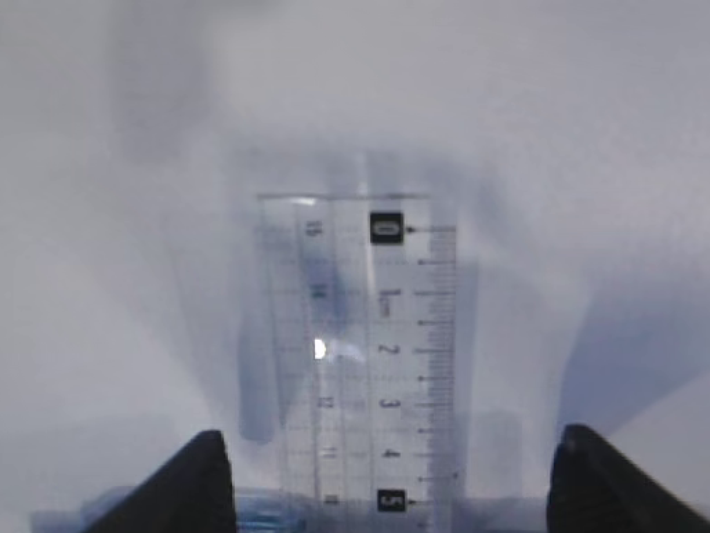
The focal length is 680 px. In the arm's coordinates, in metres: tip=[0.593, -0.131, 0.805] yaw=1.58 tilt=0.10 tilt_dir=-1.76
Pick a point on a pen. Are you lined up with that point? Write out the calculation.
Pen: pixel (258, 530)
Going straight down, the gripper lands at: (385, 447)
Error right in the picture ≈ -0.024 m
Error up in the picture ≈ -0.023 m
Picture right, in the arm's axes = (cos(yaw), sin(yaw)) = (cos(1.58), sin(1.58)) = (-0.009, 1.000)
Picture up, in the arm's axes = (-sin(yaw), cos(yaw)) = (-1.000, -0.009)
Move = error right · picture right + error up · picture up = -0.024 · (-0.009, 1.000) + (-0.023) · (-1.000, -0.009) = (0.023, -0.024) m
Goal = tip + move = (0.593, -0.131) + (0.023, -0.024) = (0.616, -0.155) m
Distance to move = √(0.023² + (-0.024)²) = 0.033 m
Lined up (within 0.02 m)? 0.033 ≥ 0.02, so no
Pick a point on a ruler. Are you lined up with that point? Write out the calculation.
Ruler: pixel (363, 347)
Going straight down, the gripper lands at: (385, 447)
Error right in the picture ≈ -0.003 m
Error up in the picture ≈ 0.023 m
Picture right, in the arm's axes = (cos(yaw), sin(yaw)) = (cos(1.58), sin(1.58)) = (-0.009, 1.000)
Picture up, in the arm's axes = (-sin(yaw), cos(yaw)) = (-1.000, -0.009)
Move = error right · picture right + error up · picture up = -0.003 · (-0.009, 1.000) + 0.023 · (-1.000, -0.009) = (-0.023, -0.003) m
Goal = tip + move = (0.593, -0.131) + (-0.023, -0.003) = (0.570, -0.134) m
Distance to move = √((-0.023)² + (-0.003)²) = 0.023 m
Lined up (within 0.02 m)? 0.023 ≥ 0.02, so no
